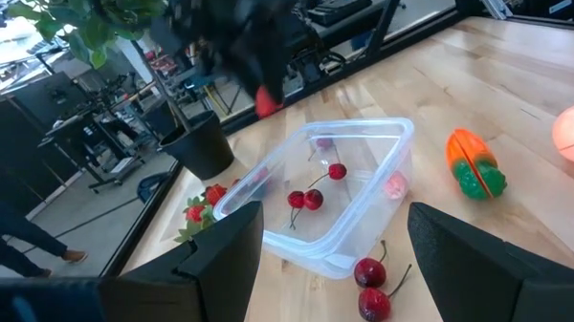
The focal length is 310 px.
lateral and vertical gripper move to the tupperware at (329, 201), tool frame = 1 cm to the right, 11 cm down.
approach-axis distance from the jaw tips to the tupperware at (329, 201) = 23 cm.
